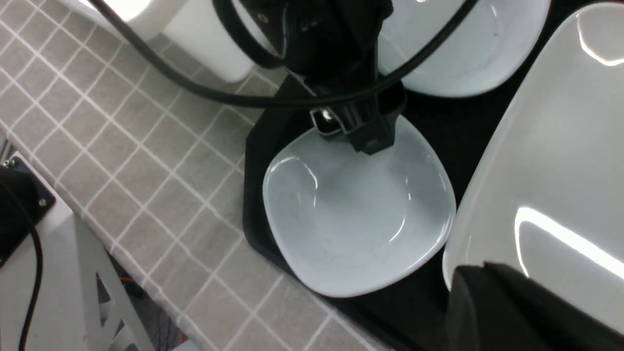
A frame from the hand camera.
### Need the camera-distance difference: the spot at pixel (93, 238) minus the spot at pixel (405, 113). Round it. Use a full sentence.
From the viewpoint, the spot at pixel (93, 238) is farther than the spot at pixel (405, 113) by approximately 8 cm.

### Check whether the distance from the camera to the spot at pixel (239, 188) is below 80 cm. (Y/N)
Y

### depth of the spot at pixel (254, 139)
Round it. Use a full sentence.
In camera coordinates, the spot at pixel (254, 139) has a depth of 35 cm.

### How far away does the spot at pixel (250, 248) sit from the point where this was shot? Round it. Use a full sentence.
The camera sees the spot at pixel (250, 248) at a depth of 36 cm.

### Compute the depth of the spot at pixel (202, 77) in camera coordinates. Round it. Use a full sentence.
In camera coordinates, the spot at pixel (202, 77) has a depth of 42 cm.

